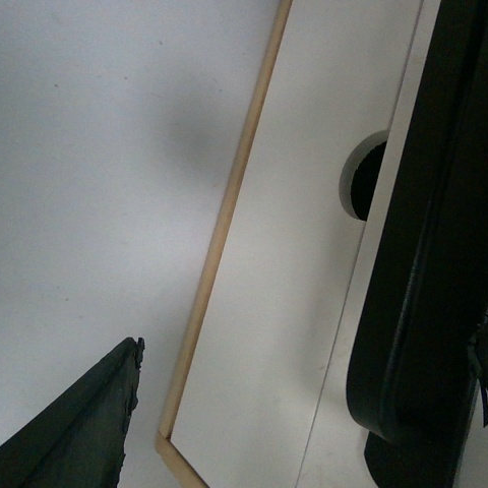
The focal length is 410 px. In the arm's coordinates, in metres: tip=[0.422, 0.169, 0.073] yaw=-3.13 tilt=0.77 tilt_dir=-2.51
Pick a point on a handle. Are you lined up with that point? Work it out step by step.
Handle: at (430, 255)
Going straight down, the gripper lands at: (88, 261)
Offset right in the picture ≈ 0.033 m
Offset up in the picture ≈ 0.021 m
Picture right, in the arm's axes = (cos(yaw), sin(yaw)) = (cos(-3.13), sin(-3.13)) = (-1.000, -0.012)
Picture up, in the arm's axes = (-sin(yaw), cos(yaw)) = (0.012, -1.000)
Move = offset right × picture right + offset up × picture up = 0.033 × (-1.000, -0.012) + 0.021 × (0.012, -1.000) = (-0.033, -0.021) m
New position = tip + move = (0.422, 0.169) + (-0.033, -0.021) = (0.389, 0.148) m
Length of the move = √((-0.033)² + (-0.021)²) = 0.039 m
Lined up (within 0.02 m)? 0.039 ≥ 0.02, so no
